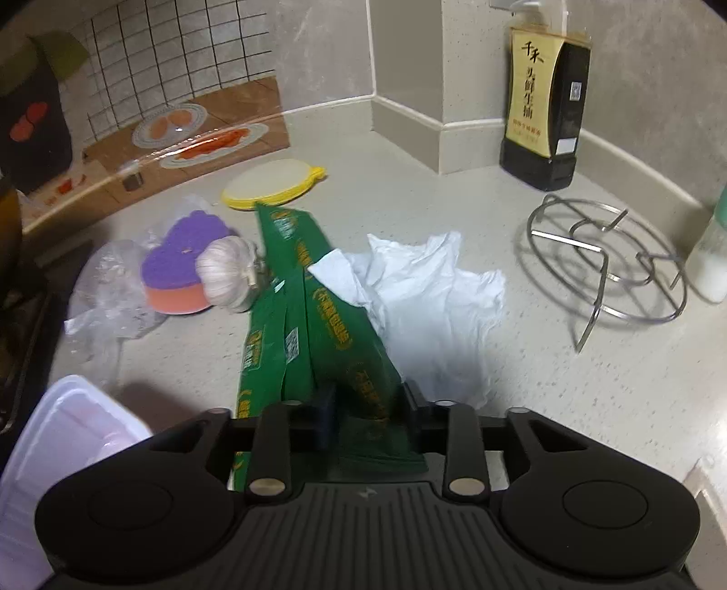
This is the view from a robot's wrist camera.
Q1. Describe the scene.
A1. A black gripper reaches over a light countertop toward a green wrapper and a crumpled white tissue. Behind them are a garlic bulb, a purple and orange sponge, a clear plastic bag and a round yellow object. A dark bottle with a yellow label and a round metal wire rack are on the right, and a translucent plastic container is at the lower left.

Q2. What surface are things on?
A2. A light speckled kitchen countertop

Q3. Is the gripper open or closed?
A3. The gripper is open.

Q4. Which is the closer of the two, the point at (160, 217) or the green snack wrapper at (313, 317)?
A4. The green snack wrapper at (313, 317) sits closer.

Q5. Estimate the true distance between the crumpled white tissue at (427, 290) and the garlic bulb at (227, 272). Answer in cm. Roughly is fine.
A5. About 13 centimetres.

